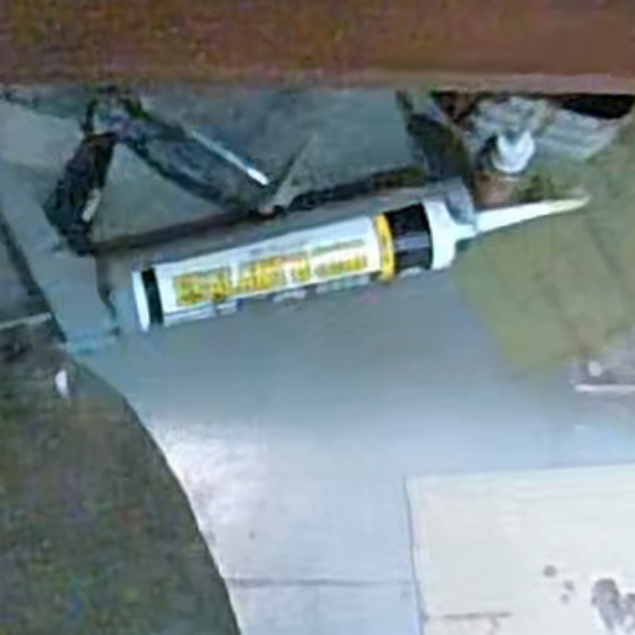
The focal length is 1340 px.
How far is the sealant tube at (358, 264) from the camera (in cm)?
82.4
